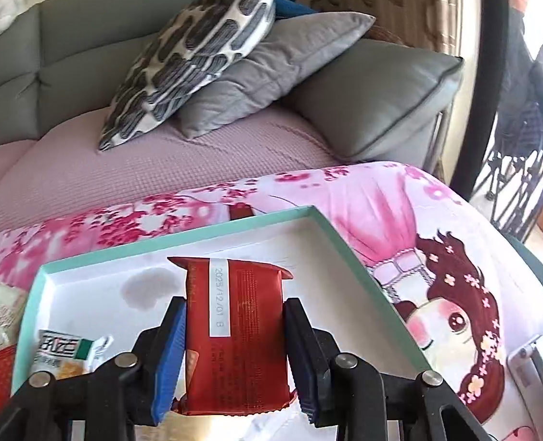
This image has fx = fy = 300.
point 322,103 z distance from camera	49.4 centimetres
farther from viewpoint point 436,184 vs point 141,359	Point 436,184
depth at the mint-rimmed white tray located at 342,246	26.4 centimetres
foreground pick, the red foil packet located at 237,330 vs point 171,199	The red foil packet located at 237,330
